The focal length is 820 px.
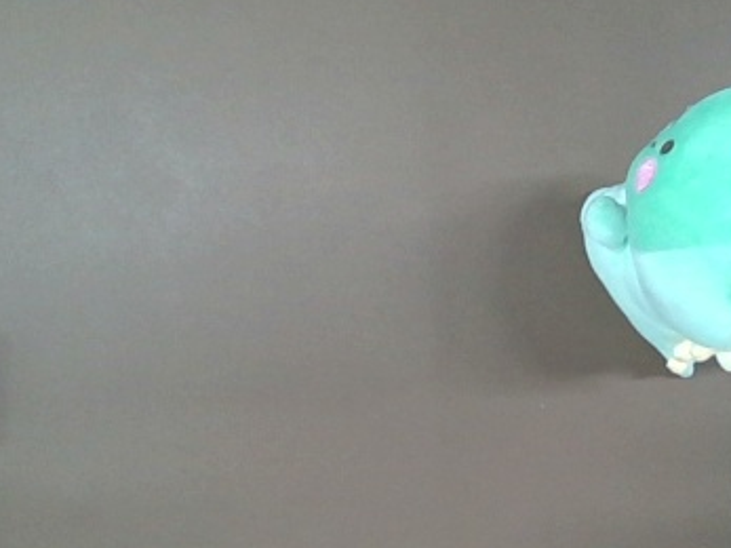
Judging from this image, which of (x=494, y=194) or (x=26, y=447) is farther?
(x=26, y=447)

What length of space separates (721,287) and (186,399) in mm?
378

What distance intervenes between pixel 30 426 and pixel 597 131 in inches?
17.95

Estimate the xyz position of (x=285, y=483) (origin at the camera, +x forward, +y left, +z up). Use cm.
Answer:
(57.9, 5.7, -15.1)

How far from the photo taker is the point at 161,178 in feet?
1.940

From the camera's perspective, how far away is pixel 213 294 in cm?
58.6

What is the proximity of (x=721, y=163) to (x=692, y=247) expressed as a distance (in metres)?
0.040

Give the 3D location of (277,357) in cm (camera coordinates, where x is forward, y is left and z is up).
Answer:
(57.9, 6.2, -5.9)

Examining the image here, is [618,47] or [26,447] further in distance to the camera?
[26,447]

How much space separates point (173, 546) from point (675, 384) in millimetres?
377

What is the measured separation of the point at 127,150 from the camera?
1.951 feet

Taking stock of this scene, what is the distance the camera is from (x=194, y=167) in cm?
58.7

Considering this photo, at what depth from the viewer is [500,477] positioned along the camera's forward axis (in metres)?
0.554

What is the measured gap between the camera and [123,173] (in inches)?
23.45

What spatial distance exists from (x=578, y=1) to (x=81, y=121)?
352 mm

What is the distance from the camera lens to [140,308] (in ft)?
1.952

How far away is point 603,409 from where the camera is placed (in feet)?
1.781

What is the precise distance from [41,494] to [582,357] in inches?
16.06

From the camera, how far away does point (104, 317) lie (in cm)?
59.9

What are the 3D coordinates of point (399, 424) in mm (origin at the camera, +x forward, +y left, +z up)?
(566, -24, -106)

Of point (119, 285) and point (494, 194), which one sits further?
point (119, 285)
